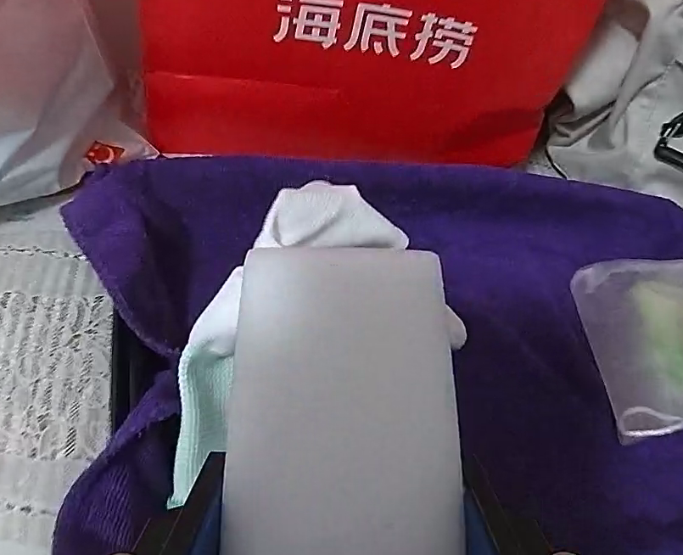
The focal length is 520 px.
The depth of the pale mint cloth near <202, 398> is six inches.
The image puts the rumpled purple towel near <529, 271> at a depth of eleven inches.
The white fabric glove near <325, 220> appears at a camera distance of six inches.
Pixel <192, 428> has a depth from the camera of six inches.
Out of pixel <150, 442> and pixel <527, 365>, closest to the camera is pixel <150, 442>.
